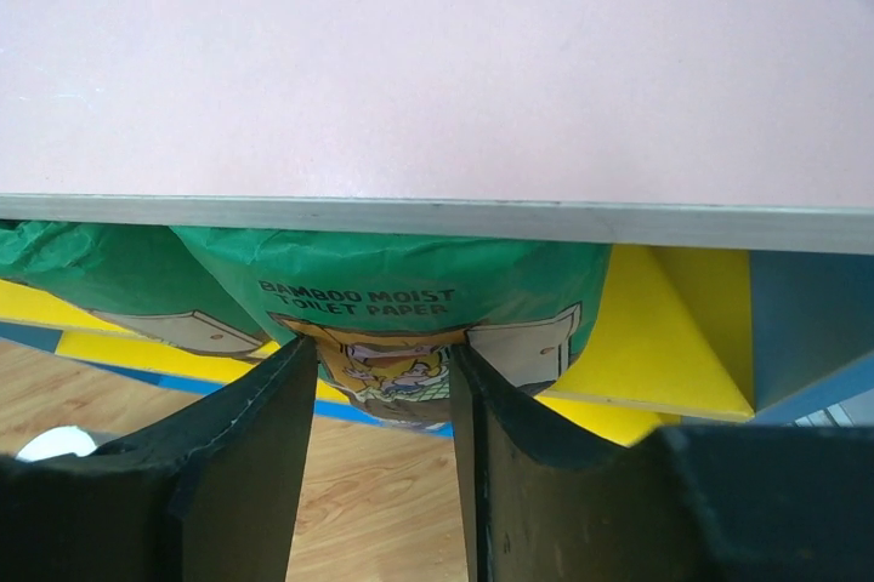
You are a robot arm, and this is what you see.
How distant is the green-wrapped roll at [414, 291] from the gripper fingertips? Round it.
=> My estimate: 5 cm.
